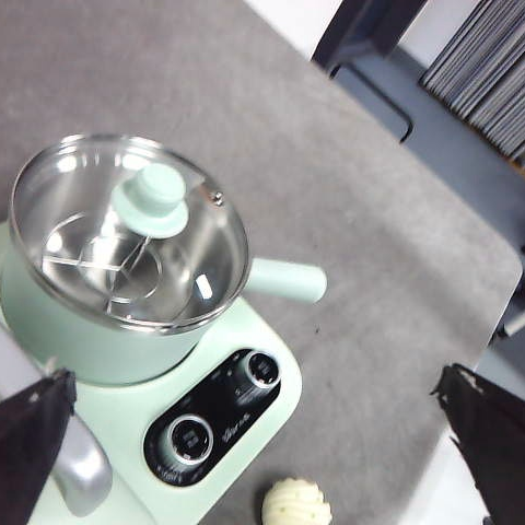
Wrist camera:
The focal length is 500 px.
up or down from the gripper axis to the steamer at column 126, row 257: down
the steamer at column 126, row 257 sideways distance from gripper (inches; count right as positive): -3.8
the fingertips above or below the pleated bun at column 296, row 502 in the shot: above
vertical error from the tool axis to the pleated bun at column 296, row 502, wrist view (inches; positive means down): 9.5
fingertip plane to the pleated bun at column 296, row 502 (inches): 7.6
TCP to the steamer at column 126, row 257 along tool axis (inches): 9.0
